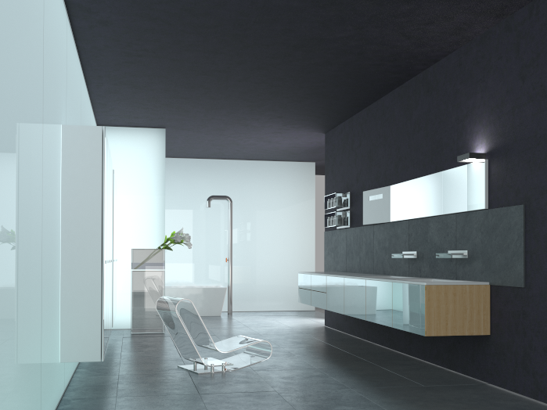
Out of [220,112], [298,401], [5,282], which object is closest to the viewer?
[5,282]

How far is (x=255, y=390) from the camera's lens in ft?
22.6

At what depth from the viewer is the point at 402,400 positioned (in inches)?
253

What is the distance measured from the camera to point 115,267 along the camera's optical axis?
36.1ft

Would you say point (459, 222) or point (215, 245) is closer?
point (459, 222)

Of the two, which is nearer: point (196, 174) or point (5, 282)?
point (5, 282)

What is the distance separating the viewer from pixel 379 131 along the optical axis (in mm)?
10797

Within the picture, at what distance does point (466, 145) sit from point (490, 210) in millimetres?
964

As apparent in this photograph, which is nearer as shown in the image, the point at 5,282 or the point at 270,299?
the point at 5,282

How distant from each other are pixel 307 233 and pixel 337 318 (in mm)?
5056

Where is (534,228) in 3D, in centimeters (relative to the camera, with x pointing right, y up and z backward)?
(246, -23, -657)

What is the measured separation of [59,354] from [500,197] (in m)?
4.64

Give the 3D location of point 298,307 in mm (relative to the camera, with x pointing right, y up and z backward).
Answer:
(631, -2594, -17358)

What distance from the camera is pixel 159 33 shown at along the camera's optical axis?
770 centimetres

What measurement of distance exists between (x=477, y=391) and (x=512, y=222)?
173 cm

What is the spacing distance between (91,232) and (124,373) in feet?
7.12

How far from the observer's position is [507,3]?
6809 mm

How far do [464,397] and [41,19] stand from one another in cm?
496

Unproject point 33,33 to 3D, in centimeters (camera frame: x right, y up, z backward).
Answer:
(-160, 114, -469)

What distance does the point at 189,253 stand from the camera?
1691 centimetres

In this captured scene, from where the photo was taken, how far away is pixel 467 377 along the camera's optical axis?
7685 millimetres

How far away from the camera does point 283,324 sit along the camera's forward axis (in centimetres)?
1386

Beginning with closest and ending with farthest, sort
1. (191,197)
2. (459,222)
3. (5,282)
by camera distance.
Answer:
(5,282) → (459,222) → (191,197)
